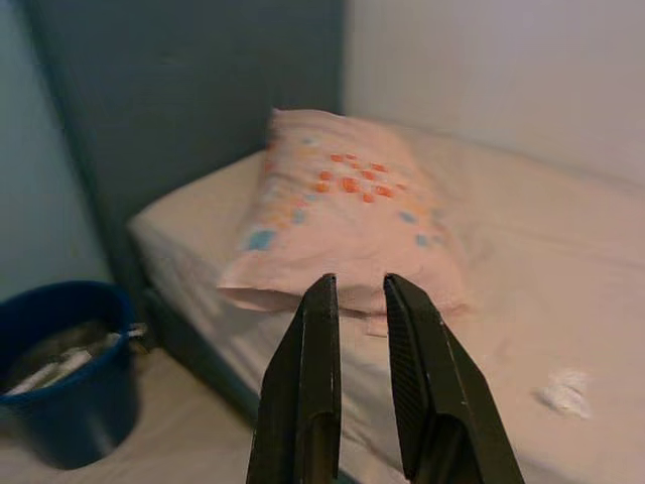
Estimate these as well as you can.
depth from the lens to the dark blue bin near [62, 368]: 83.9cm.
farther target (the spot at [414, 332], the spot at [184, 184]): The spot at [184, 184].
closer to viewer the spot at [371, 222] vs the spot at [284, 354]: The spot at [284, 354].
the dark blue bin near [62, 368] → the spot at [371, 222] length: 70.6cm.
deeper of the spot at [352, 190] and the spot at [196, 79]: The spot at [196, 79].
